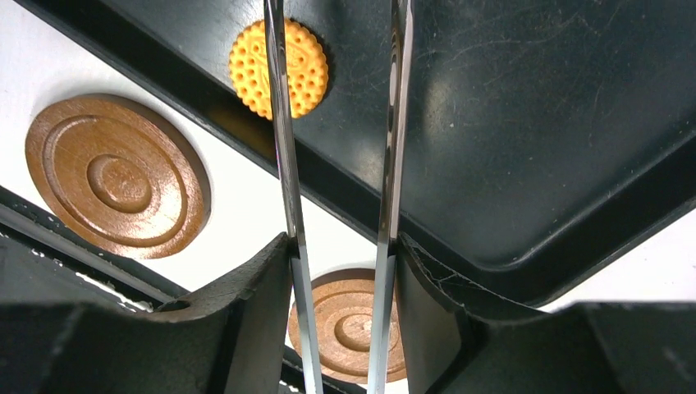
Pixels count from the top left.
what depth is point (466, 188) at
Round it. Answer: 20 cm
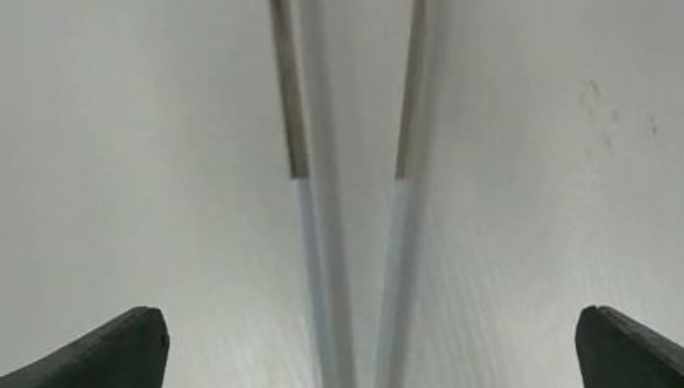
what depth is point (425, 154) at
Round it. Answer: 30 cm
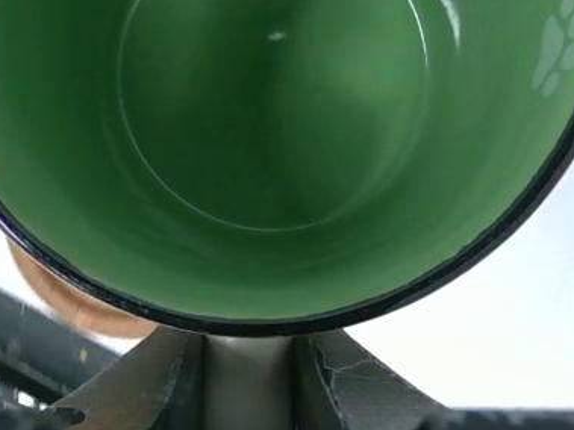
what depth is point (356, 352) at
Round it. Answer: 10 cm
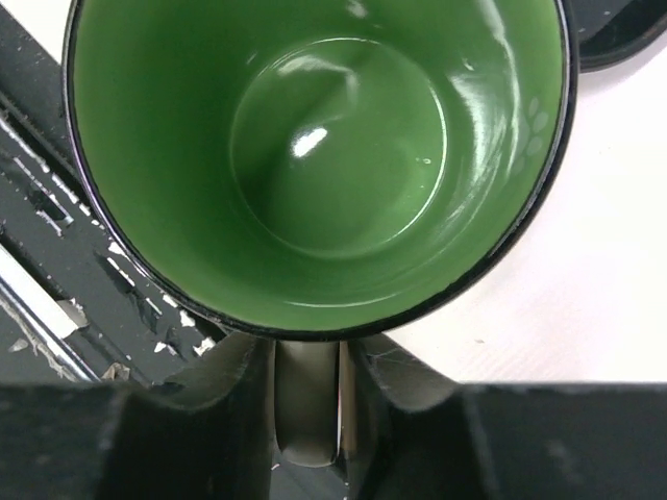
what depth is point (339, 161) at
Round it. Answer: 14 cm
